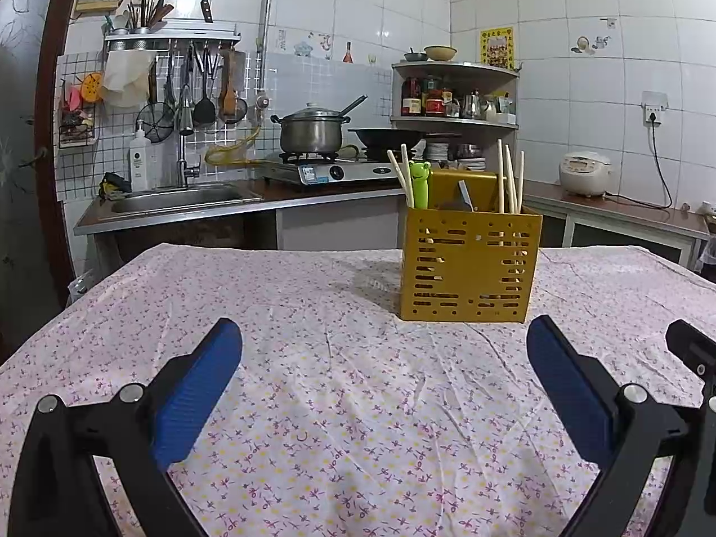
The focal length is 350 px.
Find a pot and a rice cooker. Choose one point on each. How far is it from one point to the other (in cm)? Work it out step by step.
Pot: pixel (312, 130), depth ≈ 122.8 cm
Rice cooker: pixel (584, 170), depth ≈ 130.7 cm
Difference in the image plane ≈ 113.1 cm
Depth difference = 130.7 - 122.8 = 7.9 cm
Distance = sqrt(difference in the image plane^2 + depth difference^2) = sqrt(113.1^2 + 7.9^2) = 113.4 cm
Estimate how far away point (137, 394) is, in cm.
6.1
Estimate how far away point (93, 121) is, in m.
0.973
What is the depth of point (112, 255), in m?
0.759
